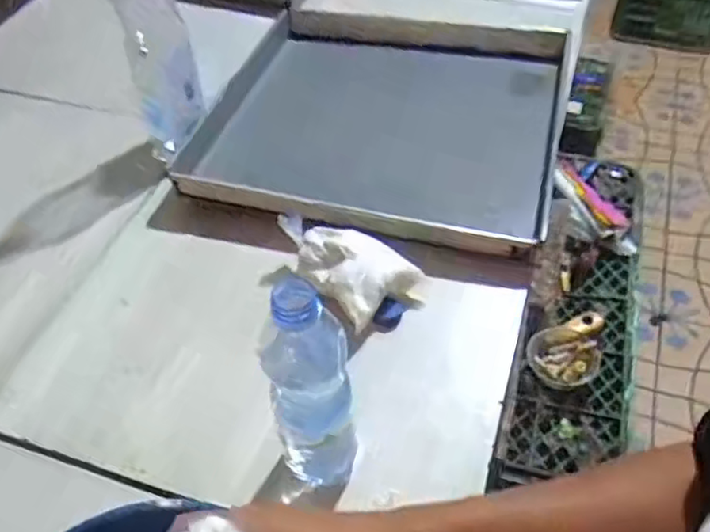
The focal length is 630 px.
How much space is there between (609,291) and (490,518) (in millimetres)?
615

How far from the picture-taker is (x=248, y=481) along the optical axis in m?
0.68

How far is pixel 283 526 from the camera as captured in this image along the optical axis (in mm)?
381

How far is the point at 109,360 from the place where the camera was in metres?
0.67

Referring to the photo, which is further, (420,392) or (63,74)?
(63,74)

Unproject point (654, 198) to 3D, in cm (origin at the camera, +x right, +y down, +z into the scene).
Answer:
(100.5, -22.7, 212.9)

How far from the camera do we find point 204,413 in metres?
0.68

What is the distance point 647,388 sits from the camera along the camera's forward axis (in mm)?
1610

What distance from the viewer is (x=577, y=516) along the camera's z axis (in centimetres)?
38.8

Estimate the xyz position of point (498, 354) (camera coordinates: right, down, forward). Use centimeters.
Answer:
(15.9, 9.8, 70.0)

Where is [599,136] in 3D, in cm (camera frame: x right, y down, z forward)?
(86.9, -46.1, 226.0)

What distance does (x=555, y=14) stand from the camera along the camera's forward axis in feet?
3.90

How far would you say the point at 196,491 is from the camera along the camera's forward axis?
673mm

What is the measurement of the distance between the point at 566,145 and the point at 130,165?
1669 mm

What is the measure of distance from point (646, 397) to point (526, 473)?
100.3 cm

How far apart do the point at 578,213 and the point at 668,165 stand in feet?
5.04

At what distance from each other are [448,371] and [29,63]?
875mm

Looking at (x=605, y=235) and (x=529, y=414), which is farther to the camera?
(x=605, y=235)

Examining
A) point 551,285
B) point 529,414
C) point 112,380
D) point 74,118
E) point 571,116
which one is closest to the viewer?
point 112,380

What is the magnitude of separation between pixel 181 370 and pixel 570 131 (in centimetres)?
184.0

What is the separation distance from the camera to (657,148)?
2336 millimetres

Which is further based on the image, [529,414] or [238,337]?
[529,414]

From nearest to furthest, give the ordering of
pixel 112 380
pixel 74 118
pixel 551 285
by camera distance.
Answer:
pixel 112 380 < pixel 551 285 < pixel 74 118
